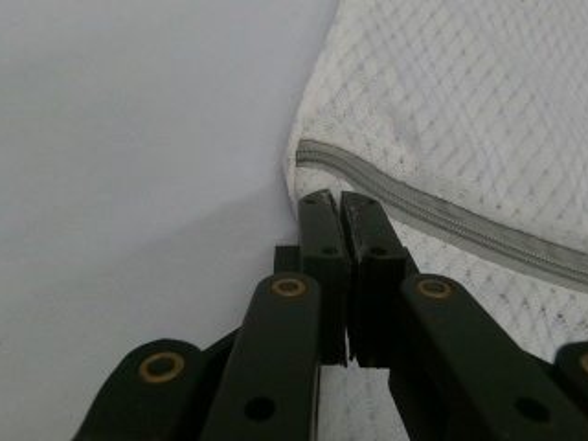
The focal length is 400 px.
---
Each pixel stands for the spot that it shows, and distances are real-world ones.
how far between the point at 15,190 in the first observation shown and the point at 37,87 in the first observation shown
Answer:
3.2 cm
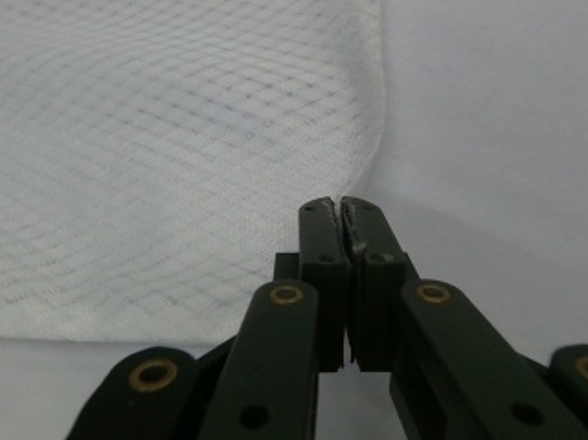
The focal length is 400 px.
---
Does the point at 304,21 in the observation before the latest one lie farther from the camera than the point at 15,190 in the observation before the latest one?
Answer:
Yes
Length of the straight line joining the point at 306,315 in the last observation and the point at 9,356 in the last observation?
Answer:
13.7 cm
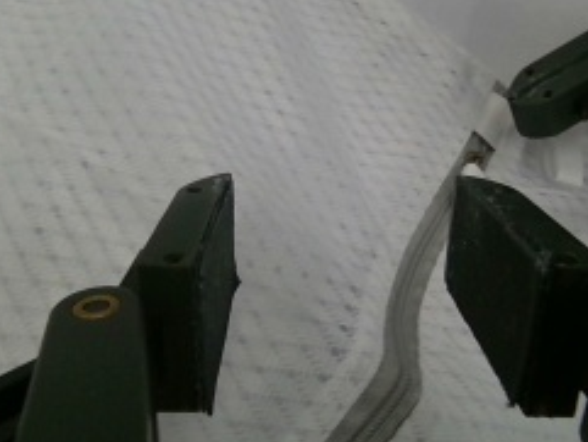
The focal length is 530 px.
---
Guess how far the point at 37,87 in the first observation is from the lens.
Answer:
11.4 cm
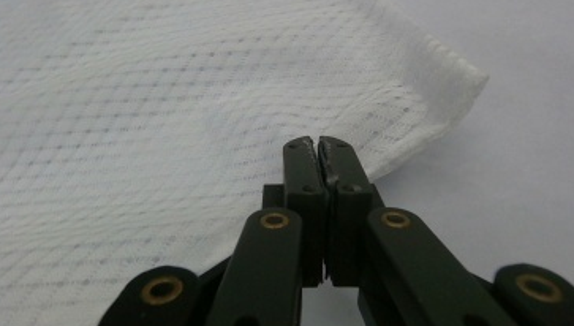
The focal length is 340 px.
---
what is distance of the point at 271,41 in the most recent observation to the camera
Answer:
16.5 cm
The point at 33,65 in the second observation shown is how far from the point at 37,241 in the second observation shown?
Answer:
8.0 cm
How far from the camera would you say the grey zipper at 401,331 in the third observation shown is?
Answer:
15.8 cm
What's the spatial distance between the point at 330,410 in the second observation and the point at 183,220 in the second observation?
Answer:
8.1 cm
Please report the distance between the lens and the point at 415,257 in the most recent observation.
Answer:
6.0 cm
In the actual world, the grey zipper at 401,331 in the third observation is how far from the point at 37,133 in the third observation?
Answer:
12.0 cm
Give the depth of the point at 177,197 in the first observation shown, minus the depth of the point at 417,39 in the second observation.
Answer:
-3.9 cm
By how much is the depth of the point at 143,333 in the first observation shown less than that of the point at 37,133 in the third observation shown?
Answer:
4.9 cm
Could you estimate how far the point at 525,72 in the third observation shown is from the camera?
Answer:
19.1 cm
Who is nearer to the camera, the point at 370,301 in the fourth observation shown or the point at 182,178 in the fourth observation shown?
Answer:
The point at 370,301 in the fourth observation shown
